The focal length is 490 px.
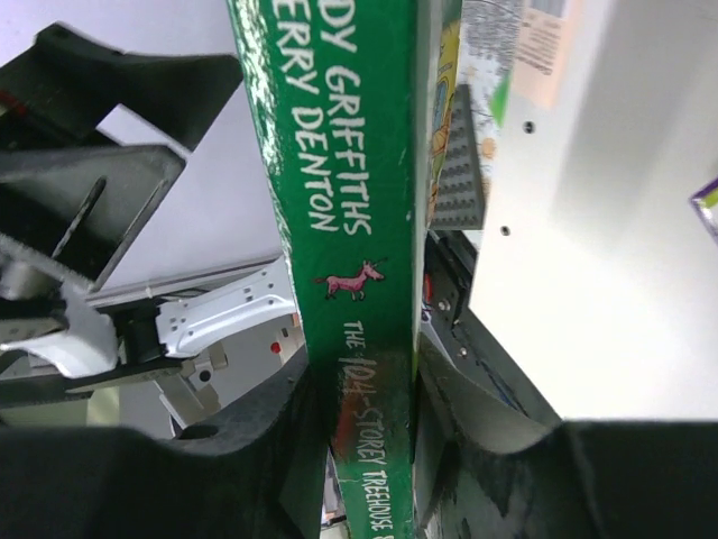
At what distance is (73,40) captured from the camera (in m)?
0.28

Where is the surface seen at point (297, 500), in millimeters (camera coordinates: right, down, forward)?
(-10, 37, 78)

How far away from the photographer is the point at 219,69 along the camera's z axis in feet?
0.91

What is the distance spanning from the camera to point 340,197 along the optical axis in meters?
0.07

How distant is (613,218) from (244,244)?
2.328 ft

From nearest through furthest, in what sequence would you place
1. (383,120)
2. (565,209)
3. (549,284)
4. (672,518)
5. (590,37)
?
(672,518) → (383,120) → (590,37) → (565,209) → (549,284)

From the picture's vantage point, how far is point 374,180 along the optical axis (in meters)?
0.07

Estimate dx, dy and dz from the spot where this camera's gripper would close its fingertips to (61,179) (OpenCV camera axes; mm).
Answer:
(-131, -59, 62)

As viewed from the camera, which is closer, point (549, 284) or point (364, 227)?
point (364, 227)

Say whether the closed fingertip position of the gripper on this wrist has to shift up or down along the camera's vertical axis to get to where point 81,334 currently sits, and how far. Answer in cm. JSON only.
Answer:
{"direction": "down", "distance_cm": 4.0}

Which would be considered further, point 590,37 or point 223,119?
point 223,119

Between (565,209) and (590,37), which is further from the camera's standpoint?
(565,209)

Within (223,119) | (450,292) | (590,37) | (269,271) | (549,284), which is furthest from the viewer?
(223,119)

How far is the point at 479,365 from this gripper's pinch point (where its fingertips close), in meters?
0.38

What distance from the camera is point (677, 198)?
0.23 metres

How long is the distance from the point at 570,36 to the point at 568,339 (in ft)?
0.64

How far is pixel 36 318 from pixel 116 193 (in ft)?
0.63

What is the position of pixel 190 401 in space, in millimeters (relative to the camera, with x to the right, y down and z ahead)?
(-311, 243, 898)

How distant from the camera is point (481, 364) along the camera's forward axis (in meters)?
0.50

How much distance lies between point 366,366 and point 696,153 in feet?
0.69

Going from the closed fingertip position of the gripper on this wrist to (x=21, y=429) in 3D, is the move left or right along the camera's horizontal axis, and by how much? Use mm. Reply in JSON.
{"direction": "left", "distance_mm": 28}

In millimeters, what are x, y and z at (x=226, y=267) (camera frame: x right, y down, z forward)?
(-246, -3, 908)

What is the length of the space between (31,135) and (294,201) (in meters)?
0.27

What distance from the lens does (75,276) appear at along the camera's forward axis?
232mm

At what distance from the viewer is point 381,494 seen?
12.2 centimetres

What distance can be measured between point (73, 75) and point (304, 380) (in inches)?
11.01

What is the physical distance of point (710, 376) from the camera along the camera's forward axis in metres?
0.24
